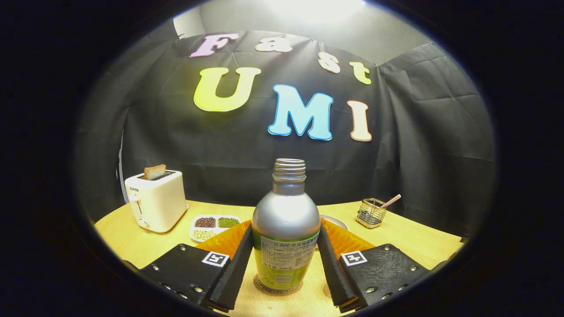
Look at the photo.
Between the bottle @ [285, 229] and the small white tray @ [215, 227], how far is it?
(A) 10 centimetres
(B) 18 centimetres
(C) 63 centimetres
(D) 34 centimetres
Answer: (D)
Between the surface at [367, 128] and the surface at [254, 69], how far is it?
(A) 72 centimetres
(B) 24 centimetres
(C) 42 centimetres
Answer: (A)
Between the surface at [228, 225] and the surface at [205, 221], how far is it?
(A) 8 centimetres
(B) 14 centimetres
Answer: (A)
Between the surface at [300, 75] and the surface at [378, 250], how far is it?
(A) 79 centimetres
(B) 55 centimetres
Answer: (A)
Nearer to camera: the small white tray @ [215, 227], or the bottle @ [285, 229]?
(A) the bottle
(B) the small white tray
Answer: (A)
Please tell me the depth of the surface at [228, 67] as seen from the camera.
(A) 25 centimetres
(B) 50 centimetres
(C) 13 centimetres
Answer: (B)
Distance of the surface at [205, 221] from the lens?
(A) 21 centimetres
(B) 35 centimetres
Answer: (B)
